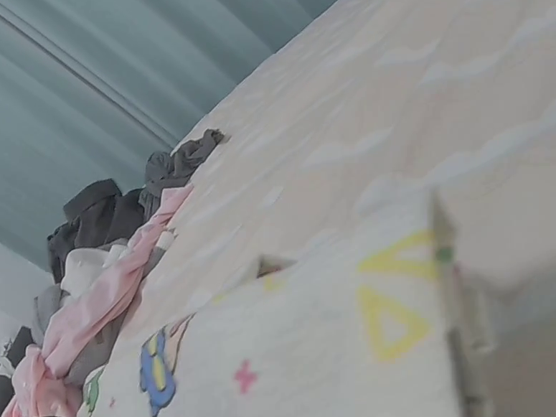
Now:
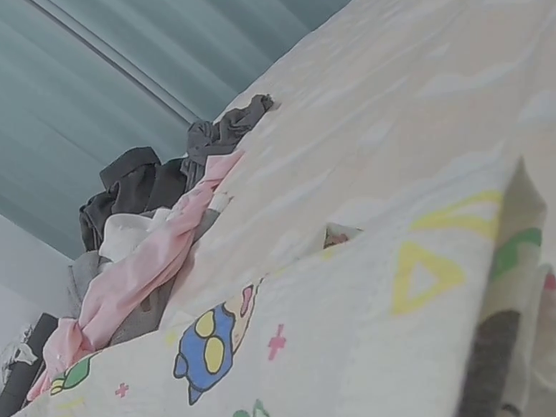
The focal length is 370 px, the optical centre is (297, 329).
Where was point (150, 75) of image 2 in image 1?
[121, 95]
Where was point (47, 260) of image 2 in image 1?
[28, 276]
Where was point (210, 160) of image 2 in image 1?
[165, 193]
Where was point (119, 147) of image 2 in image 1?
[87, 174]
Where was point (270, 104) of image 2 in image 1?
[221, 137]
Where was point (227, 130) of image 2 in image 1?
[181, 163]
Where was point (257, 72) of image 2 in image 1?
[220, 95]
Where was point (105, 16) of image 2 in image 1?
[77, 38]
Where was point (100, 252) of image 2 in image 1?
[62, 286]
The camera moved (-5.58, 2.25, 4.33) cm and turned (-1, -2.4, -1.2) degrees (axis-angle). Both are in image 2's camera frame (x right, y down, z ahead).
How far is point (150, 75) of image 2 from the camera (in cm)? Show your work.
Match in image 1: (121, 95)
Lens distortion: too large to triangulate
Depth by eye ≈ 127.2 cm
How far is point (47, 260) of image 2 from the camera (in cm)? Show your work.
Match in image 1: (28, 276)
Lens distortion: too large to triangulate
Depth by eye ≈ 221.3 cm
